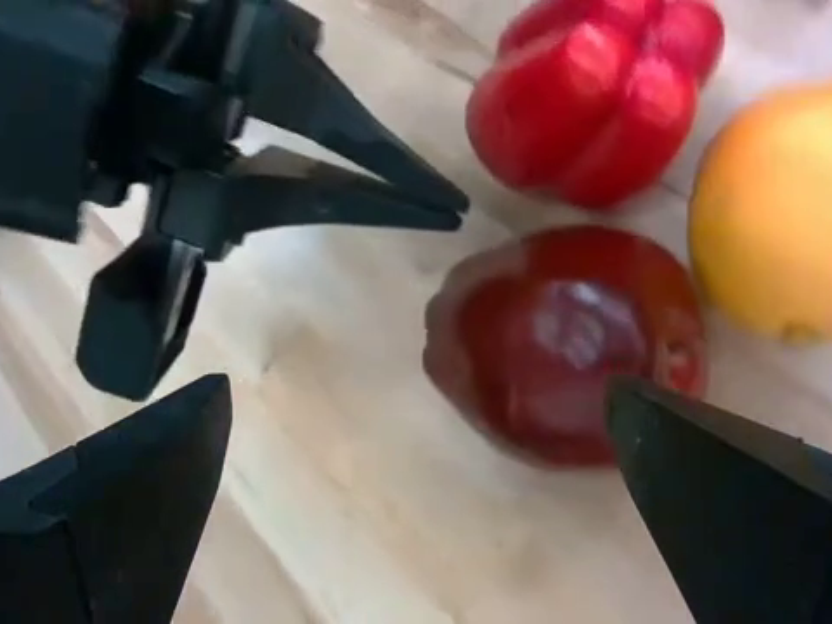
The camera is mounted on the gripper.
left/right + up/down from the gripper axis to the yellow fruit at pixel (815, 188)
right: 100mm; up: 34mm
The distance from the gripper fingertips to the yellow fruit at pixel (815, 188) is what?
116mm
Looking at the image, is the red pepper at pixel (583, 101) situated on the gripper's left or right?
right
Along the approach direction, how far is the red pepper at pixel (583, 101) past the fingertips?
71mm
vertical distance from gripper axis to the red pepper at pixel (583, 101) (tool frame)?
up: 55mm
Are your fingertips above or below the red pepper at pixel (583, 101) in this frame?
below
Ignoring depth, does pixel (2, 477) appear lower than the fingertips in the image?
yes
